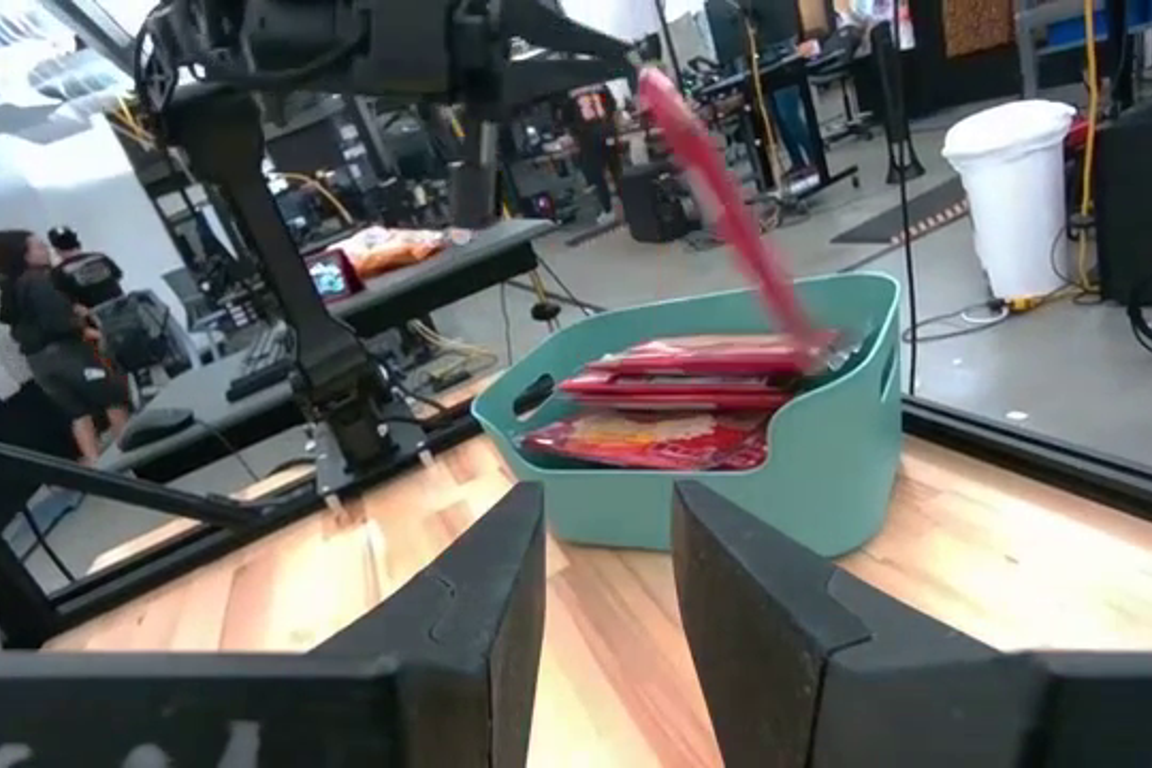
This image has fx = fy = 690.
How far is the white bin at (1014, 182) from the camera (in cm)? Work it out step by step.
Physical size ~ 65.0 cm
Edges: (998, 299), (1010, 103)
Size in the image = sqrt((1010 - 998)**2 + (299 - 103)**2) = 196 px
Distance = focal length * physical size / size in the image = 690 * 65.0 / 196 = 228.8 cm
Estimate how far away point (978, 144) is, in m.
2.201
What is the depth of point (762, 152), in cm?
382.1
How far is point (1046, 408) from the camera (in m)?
1.800
